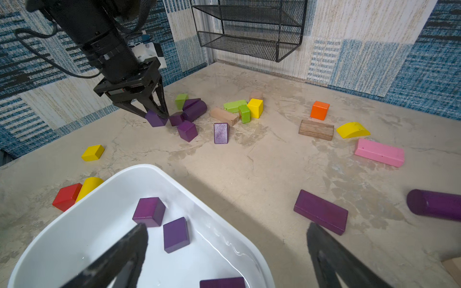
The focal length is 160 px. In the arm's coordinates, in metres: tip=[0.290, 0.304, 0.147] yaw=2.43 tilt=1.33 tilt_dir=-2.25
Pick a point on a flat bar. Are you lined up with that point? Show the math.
Flat bar: at (320, 212)
Where the gripper would land if lowered vertically: (241, 284)
Error right in the image ≈ 0.107 m
Error up in the image ≈ 0.069 m
Image right, in the arm's axes = (cos(yaw), sin(yaw)) = (cos(2.43), sin(2.43)) = (-0.757, 0.653)
Image up, in the arm's axes = (-sin(yaw), cos(yaw)) = (-0.653, -0.757)
Move = error right * image right + error up * image up = 0.107 * (-0.757, 0.653) + 0.069 * (-0.653, -0.757) = (-0.126, 0.018) m
New position = tip + move = (0.290, 0.304) + (-0.126, 0.018) = (0.164, 0.322) m
Distance to move = sqrt((-0.126)^2 + 0.018^2) = 0.127 m
Lined up (within 0.02 m)? 0.127 >= 0.02, so no
